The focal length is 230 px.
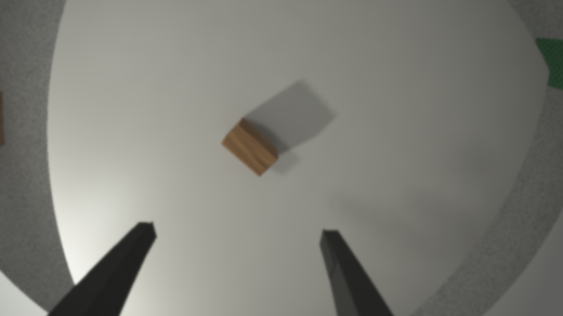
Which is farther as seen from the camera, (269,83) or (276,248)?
(276,248)

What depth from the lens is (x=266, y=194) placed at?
9.59 inches

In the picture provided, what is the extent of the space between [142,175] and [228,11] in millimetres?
199

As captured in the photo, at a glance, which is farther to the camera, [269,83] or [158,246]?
[158,246]

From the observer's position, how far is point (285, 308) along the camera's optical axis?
0.326 metres

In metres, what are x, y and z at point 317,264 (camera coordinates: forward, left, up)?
(0.288, -0.052, -0.144)

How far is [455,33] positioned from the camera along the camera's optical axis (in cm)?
18.7

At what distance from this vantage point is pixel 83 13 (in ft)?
0.501

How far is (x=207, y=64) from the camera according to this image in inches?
7.58

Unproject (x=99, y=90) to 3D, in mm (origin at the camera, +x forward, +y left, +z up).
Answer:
(189, 199, 76)

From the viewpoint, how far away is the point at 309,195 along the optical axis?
0.810ft

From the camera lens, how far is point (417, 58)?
19.9 cm

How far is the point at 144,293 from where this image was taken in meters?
0.311

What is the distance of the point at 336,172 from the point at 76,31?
1.124ft

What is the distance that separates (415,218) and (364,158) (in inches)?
5.10

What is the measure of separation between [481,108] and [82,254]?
67.1 centimetres

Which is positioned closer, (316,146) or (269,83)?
(269,83)
